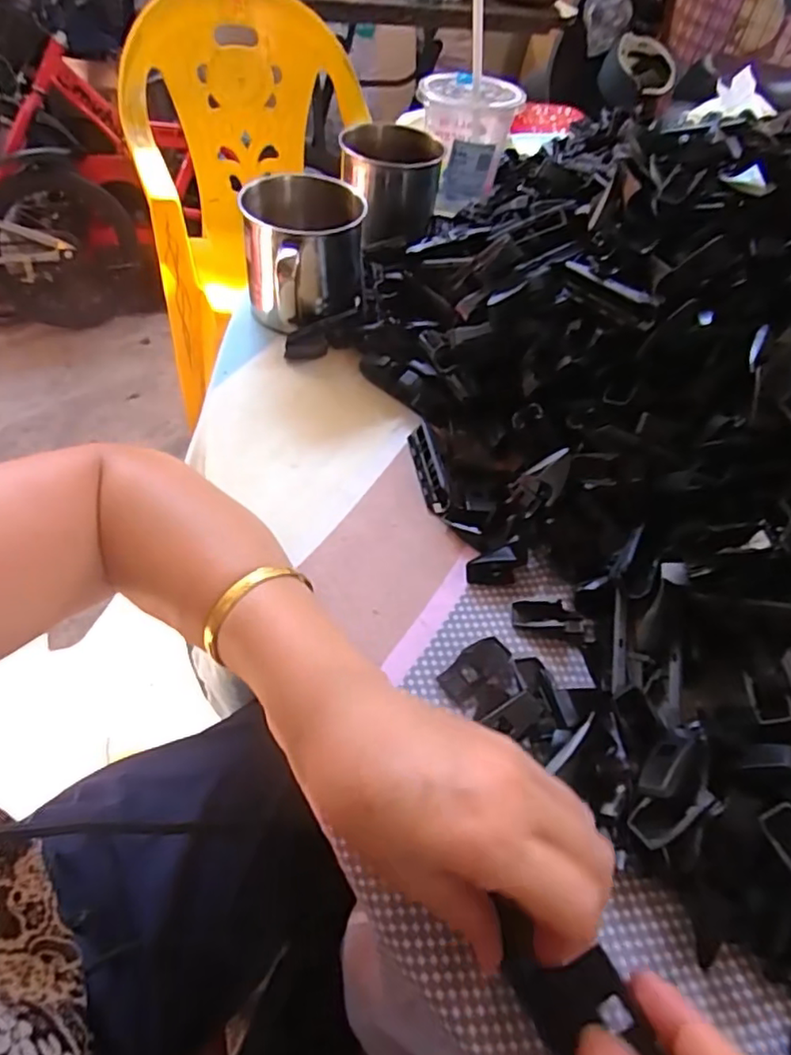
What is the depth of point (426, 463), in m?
0.394
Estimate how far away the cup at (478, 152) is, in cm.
58.4
